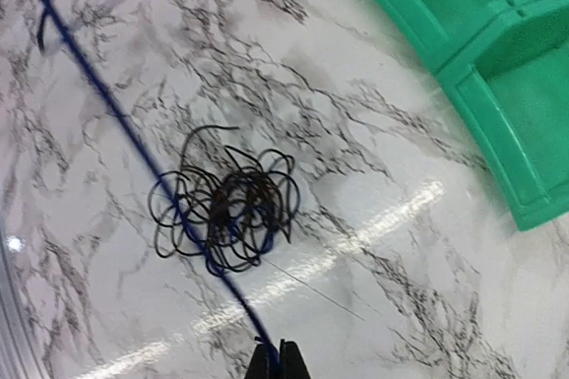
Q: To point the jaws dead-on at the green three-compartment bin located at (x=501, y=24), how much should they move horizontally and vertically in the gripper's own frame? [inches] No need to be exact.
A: 5 inches right, then 4 inches up
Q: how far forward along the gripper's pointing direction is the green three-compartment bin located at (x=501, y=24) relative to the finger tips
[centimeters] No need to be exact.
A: Approx. 12 centimeters
